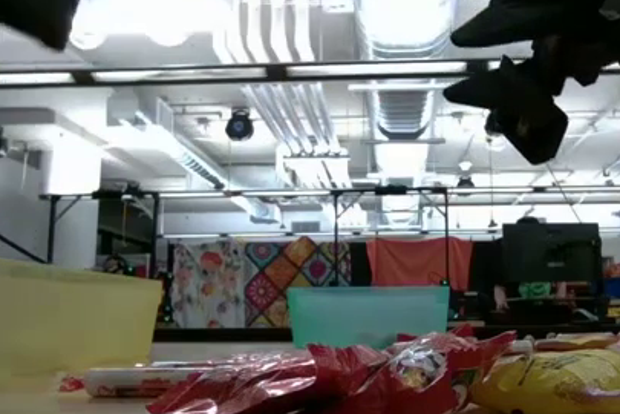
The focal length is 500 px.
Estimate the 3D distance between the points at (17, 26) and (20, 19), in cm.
1.6
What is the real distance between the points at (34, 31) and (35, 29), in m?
0.004
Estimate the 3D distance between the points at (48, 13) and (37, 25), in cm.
2.2
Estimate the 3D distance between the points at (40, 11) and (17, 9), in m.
0.017
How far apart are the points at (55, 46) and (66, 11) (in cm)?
4.3
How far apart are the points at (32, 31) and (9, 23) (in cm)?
1.5
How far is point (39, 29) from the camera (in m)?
0.362
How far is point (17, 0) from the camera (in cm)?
33.1
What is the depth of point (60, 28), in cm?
34.7
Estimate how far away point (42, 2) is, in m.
0.339
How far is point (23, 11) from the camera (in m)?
0.341
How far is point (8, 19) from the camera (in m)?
0.356
